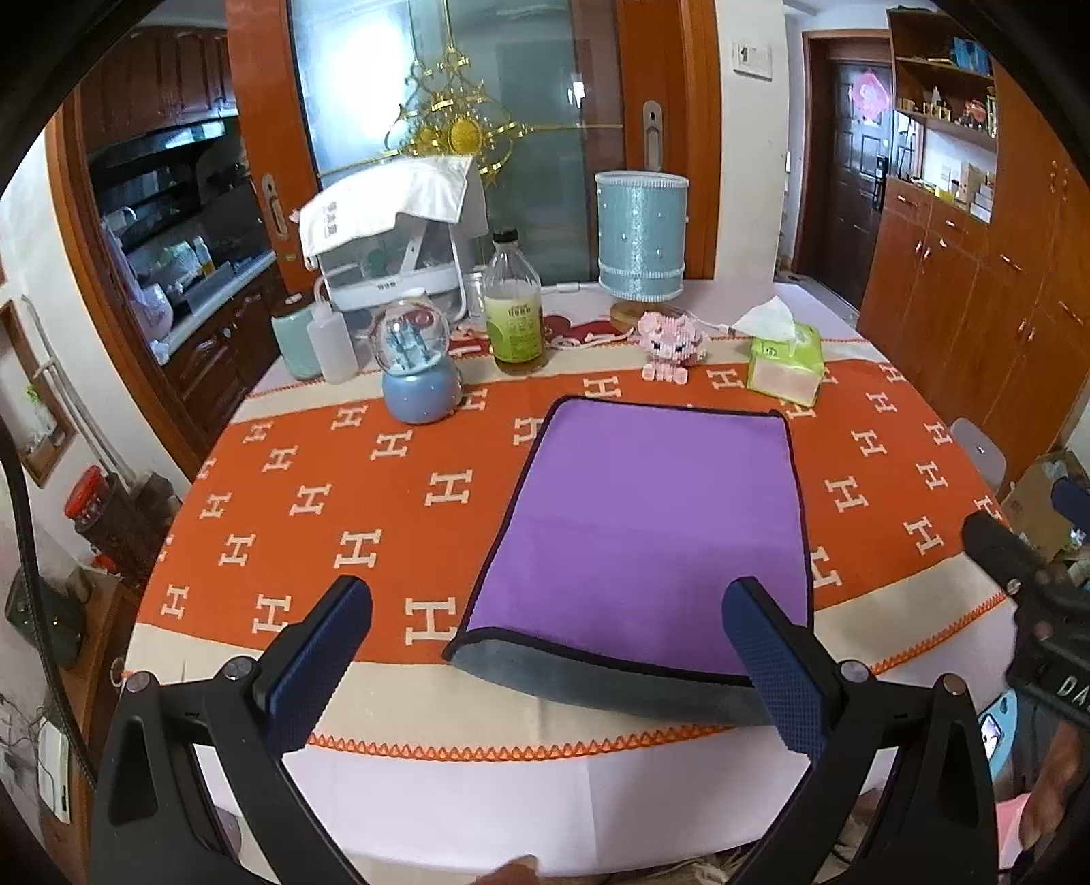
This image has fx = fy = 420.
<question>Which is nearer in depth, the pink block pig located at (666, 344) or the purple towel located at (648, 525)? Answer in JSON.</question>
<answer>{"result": "purple towel"}</answer>
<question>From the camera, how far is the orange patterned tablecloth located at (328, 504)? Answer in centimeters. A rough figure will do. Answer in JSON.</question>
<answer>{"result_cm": 43}</answer>
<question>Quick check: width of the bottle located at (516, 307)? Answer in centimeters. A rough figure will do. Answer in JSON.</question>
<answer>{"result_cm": 7}</answer>
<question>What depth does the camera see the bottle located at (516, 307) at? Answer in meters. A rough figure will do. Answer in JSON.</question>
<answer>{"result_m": 0.49}</answer>
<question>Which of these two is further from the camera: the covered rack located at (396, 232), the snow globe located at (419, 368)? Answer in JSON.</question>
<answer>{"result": "covered rack"}</answer>
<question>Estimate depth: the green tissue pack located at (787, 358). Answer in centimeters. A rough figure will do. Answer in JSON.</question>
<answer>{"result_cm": 45}</answer>
